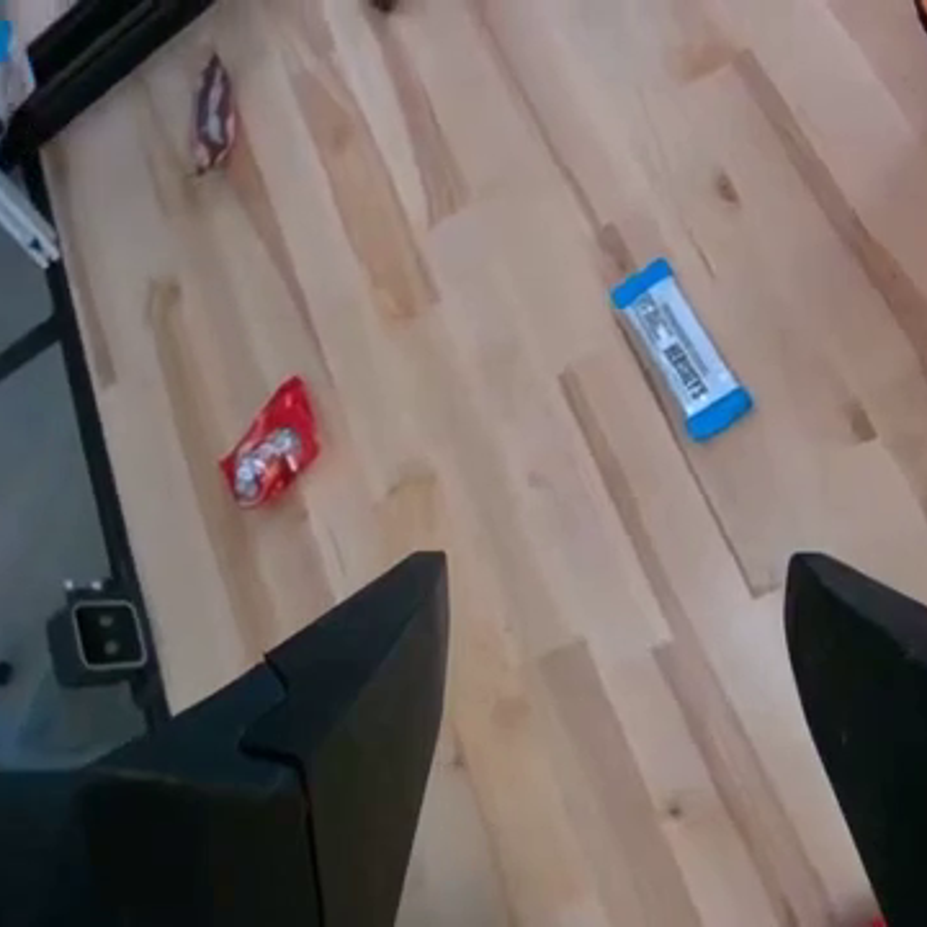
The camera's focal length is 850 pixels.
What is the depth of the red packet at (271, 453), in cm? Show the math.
True size ~ 7.2 cm
Endpoints: (236, 498), (310, 406)
Size in pixels = sqrt((310 - 236)**2 + (498 - 406)**2) = 118 px
Depth = focal length * true size / size in pixels = 850 * 7.2 / 118 = 51.9 cm
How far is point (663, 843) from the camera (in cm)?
40.6
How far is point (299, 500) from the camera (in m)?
0.523
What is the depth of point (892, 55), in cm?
42.9
